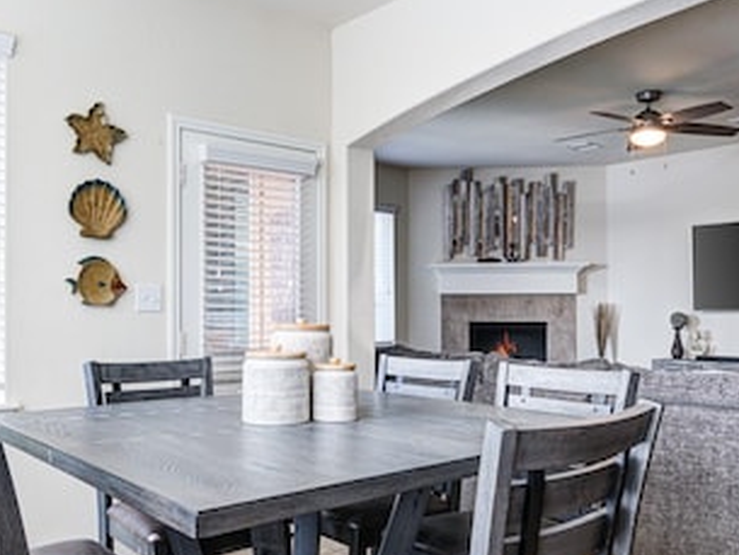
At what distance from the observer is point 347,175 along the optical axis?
13.6 feet

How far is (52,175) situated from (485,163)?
523 centimetres

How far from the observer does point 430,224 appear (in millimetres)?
8004

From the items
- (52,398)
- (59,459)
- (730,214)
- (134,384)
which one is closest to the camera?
(59,459)

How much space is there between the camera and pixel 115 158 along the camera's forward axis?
3268 millimetres

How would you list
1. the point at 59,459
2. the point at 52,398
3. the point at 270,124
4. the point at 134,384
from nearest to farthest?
the point at 59,459, the point at 134,384, the point at 52,398, the point at 270,124

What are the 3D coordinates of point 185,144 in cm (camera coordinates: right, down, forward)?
(-89, -64, 351)

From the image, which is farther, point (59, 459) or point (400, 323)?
point (400, 323)

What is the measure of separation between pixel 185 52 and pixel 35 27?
71cm

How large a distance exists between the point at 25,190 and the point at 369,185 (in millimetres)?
1951

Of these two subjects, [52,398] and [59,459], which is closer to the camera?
[59,459]

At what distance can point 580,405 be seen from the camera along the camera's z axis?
208 cm

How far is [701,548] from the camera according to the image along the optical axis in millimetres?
2866

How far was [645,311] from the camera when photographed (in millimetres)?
7476

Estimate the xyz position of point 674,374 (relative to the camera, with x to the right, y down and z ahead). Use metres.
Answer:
(1.23, 0.40, 3.04)

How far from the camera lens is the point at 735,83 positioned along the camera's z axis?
16.5 ft

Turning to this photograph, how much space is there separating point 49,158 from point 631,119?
4269 millimetres

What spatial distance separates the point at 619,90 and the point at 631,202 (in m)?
2.74

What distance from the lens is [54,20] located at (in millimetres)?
3111

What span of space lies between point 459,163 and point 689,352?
2.85 meters

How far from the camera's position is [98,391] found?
2.35m

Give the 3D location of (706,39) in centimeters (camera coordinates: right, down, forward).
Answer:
(183, -129, 415)
